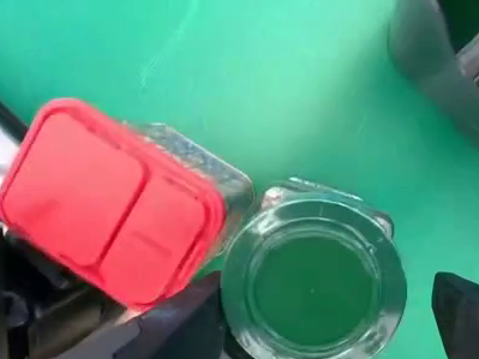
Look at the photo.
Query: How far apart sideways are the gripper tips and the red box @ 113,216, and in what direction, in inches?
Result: Left: 2.5 inches
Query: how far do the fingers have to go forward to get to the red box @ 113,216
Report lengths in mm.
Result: 15 millimetres
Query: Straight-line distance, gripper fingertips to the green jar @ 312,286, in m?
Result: 0.011 metres
